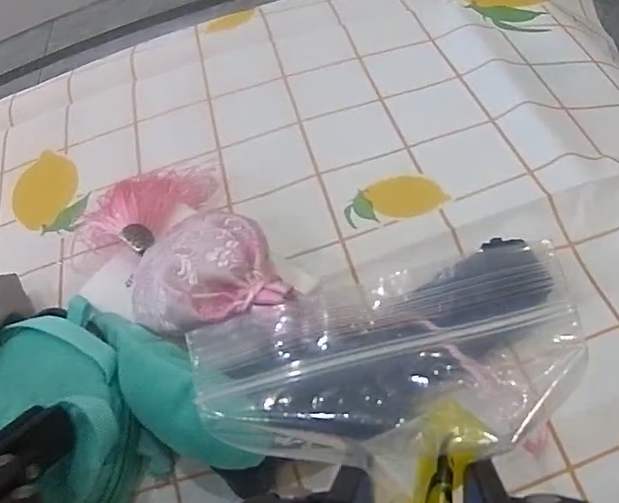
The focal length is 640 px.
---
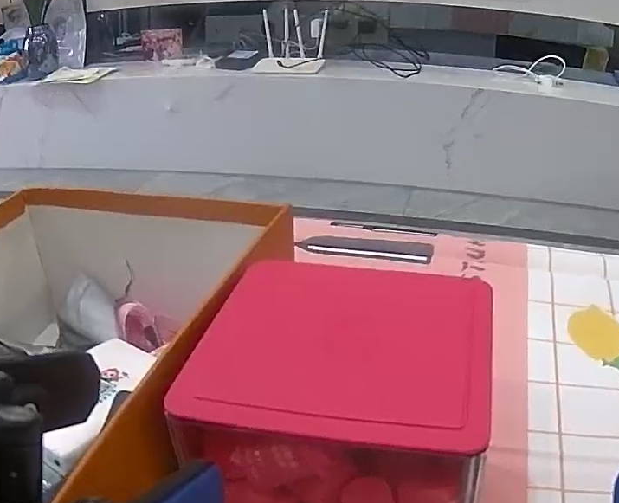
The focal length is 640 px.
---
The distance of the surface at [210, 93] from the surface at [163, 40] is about 390 mm.
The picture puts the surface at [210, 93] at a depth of 1790 mm.
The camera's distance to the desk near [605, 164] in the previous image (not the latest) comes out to 299 mm.
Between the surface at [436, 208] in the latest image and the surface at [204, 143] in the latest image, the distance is 702 mm.
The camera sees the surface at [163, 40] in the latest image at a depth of 2015 mm.
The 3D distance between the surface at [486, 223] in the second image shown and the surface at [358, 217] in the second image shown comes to 313 mm.
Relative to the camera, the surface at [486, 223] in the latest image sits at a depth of 1546 mm.
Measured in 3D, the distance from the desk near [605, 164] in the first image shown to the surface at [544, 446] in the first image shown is 152 mm.
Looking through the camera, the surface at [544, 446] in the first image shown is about 224 mm away.
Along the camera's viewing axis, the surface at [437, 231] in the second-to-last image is 297 mm out.
